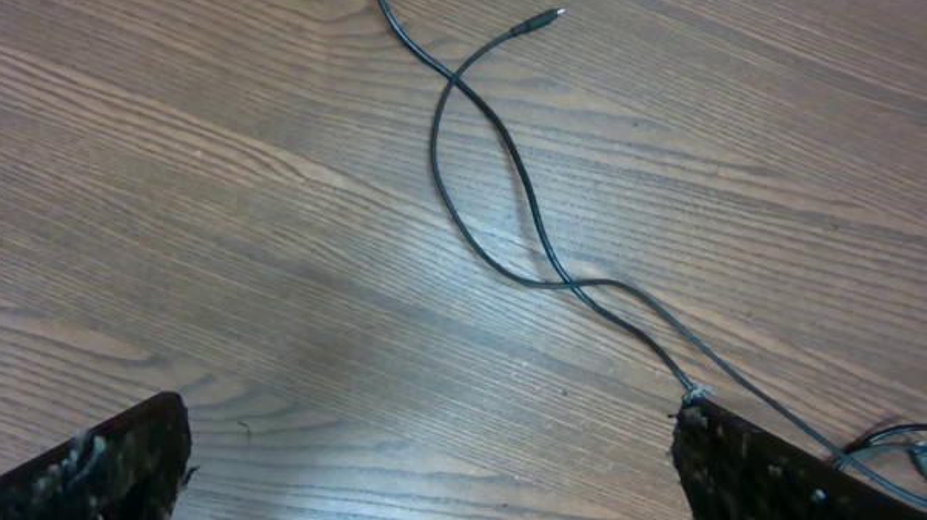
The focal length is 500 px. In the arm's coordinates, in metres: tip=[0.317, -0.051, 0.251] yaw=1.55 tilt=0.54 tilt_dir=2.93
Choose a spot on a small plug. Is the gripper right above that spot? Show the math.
Small plug: pixel (548, 14)
Going straight down, the gripper lands at: (392, 316)
Offset right in the picture ≈ 0.111 m
Offset up in the picture ≈ 0.225 m
Picture right, in the arm's axes = (cos(yaw), sin(yaw)) = (cos(1.55), sin(1.55)) = (0.021, 1.000)
Picture up, in the arm's axes = (-sin(yaw), cos(yaw)) = (-1.000, 0.021)
Move = offset right × picture right + offset up × picture up = 0.111 × (0.021, 1.000) + 0.225 × (-1.000, 0.021) = (-0.223, 0.116) m
New position = tip + move = (0.317, -0.051) + (-0.223, 0.116) = (0.094, 0.065) m
Distance to move = √((-0.223)² + 0.116²) = 0.251 m
Lined up (within 0.02 m)? 0.251 ≥ 0.02, so no
